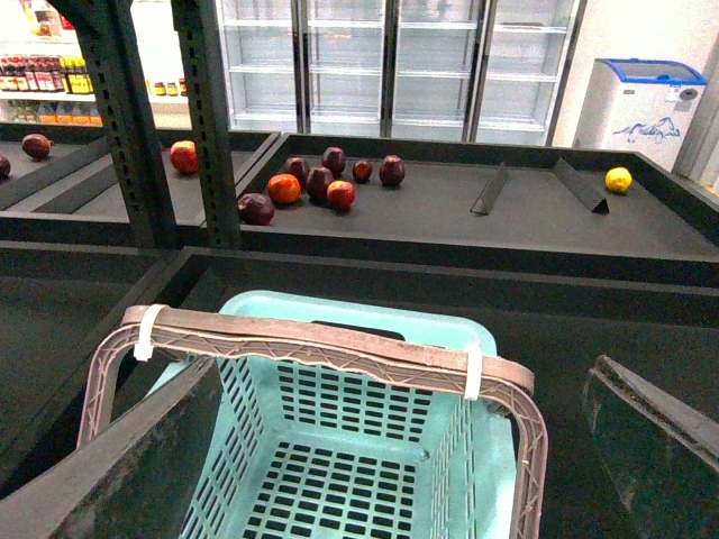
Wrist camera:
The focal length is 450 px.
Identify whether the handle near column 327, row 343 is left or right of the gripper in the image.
left

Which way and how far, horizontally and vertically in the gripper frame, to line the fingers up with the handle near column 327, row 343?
Left: 2.8 cm, down: 10.3 cm.

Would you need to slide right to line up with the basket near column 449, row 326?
Yes.

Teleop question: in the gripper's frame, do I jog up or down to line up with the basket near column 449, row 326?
Down.

